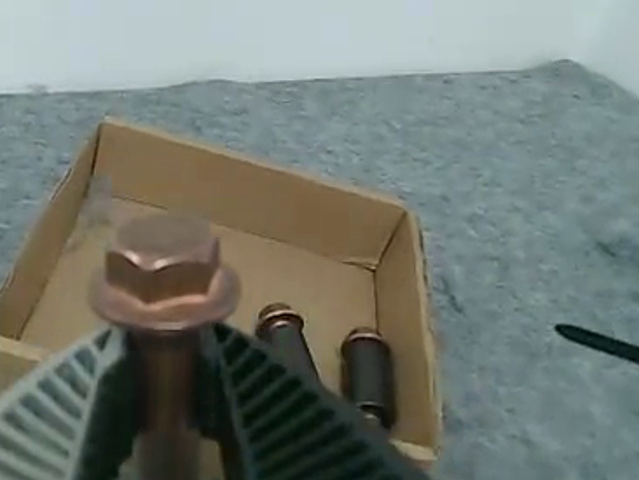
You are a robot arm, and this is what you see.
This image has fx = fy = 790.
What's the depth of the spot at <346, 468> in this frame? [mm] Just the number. 94
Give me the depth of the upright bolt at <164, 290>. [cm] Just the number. 10.8
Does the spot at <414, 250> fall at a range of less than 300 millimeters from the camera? No
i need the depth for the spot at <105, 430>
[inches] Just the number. 4.0
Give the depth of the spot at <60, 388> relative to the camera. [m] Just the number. 0.102
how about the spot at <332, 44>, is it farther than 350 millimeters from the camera Yes
